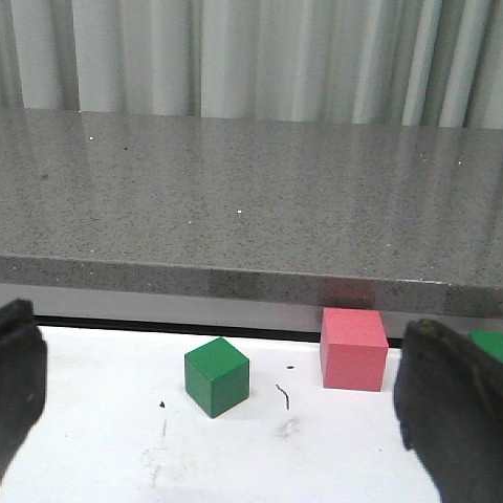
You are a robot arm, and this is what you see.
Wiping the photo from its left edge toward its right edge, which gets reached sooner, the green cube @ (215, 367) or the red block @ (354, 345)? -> the green cube
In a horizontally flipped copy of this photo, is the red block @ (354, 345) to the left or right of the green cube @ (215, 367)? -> left
